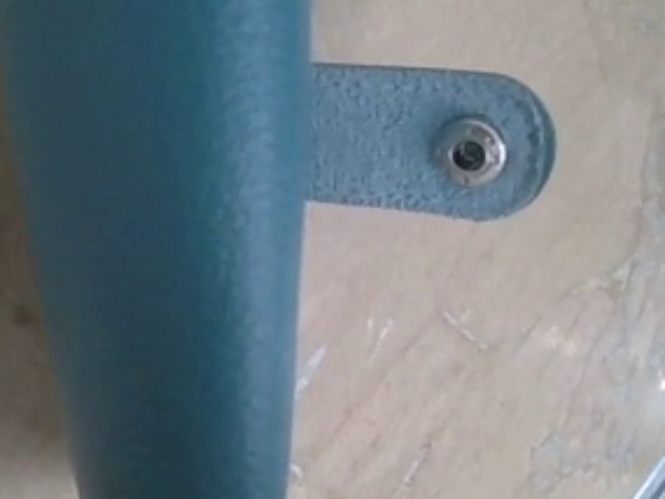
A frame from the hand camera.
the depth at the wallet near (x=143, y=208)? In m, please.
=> 0.048 meters
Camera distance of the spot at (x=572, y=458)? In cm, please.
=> 25.3 centimeters
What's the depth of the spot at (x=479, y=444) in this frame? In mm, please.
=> 216 millimeters
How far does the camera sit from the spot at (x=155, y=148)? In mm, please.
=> 47 millimeters
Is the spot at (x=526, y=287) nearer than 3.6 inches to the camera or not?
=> No
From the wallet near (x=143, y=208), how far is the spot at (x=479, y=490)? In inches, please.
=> 7.4 inches
